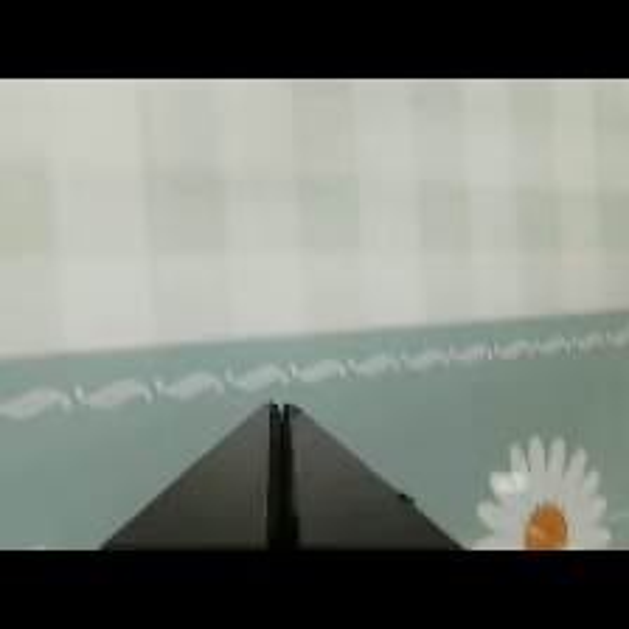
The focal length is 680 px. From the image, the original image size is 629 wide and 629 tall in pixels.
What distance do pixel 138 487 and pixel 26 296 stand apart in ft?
0.32

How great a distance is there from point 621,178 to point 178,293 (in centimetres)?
33.5

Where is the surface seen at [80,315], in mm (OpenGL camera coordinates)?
(-93, 4, -293)

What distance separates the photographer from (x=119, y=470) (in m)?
0.30

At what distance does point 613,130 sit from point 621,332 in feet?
0.46

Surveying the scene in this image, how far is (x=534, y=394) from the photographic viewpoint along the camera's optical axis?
425 mm

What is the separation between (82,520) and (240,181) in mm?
173

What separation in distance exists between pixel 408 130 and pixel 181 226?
15.1 centimetres

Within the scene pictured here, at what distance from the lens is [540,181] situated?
0.43 meters

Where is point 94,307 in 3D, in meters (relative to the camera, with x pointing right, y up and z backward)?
(-0.087, 0.008, -0.296)

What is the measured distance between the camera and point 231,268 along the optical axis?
0.33m

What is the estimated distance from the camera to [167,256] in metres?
0.31

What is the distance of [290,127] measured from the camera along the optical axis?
0.35 metres

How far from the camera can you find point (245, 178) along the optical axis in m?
0.33

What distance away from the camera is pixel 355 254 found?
0.36 meters

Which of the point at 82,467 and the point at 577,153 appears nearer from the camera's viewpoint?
the point at 82,467

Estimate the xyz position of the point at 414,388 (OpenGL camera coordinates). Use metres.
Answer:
(0.068, -0.036, -0.380)

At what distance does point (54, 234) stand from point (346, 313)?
152 mm

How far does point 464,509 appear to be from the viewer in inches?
15.49

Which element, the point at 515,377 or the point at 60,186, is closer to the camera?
the point at 60,186
